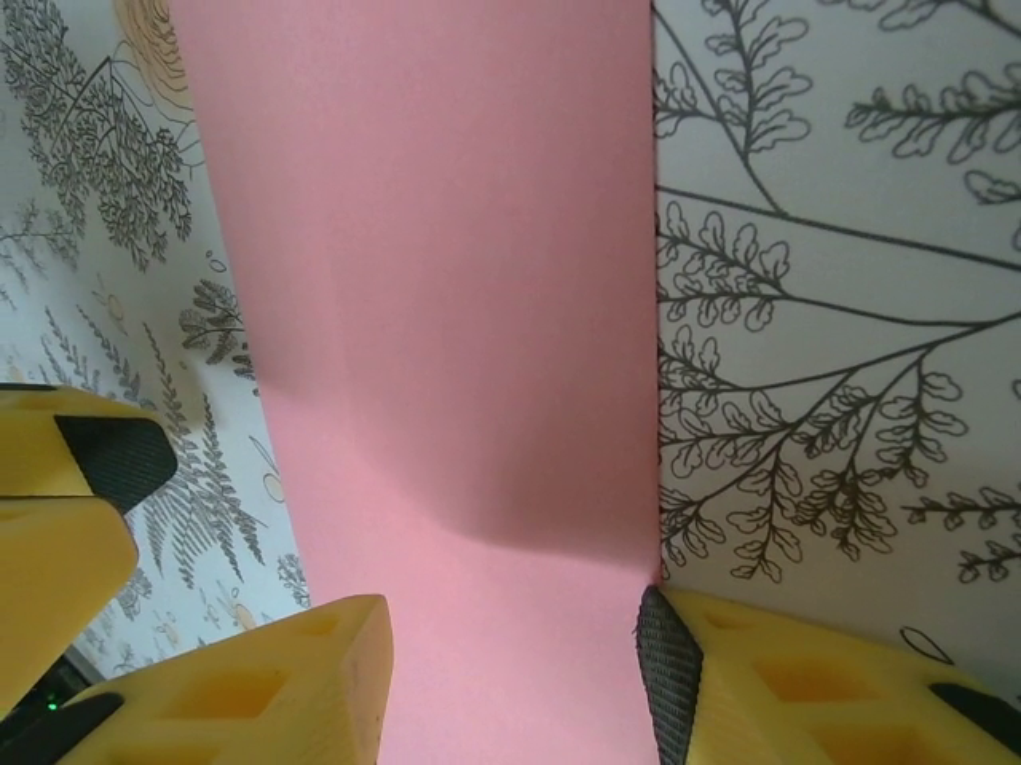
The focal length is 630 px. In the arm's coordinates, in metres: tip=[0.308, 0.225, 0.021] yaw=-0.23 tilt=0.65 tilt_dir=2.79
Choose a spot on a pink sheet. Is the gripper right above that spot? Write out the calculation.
Pink sheet: at (431, 166)
Where the gripper would land: (564, 578)
Offset right in the picture: about -0.022 m
Offset up in the picture: about 0.064 m
Picture right, in the arm's axes = (cos(yaw), sin(yaw)) = (cos(-0.23), sin(-0.23)) = (0.974, -0.228)
Picture up, in the arm's axes = (-sin(yaw), cos(yaw)) = (0.228, 0.974)
Move = offset right * picture right + offset up * picture up = -0.022 * (0.974, -0.228) + 0.064 * (0.228, 0.974) = (-0.007, 0.067) m
Target = tip + move = (0.308, 0.225) + (-0.007, 0.067) = (0.301, 0.292) m
Length of the move = sqrt((-0.007)^2 + 0.067^2) = 0.067 m
Lined up (within 0.02 m)? 0.067 >= 0.02, so no
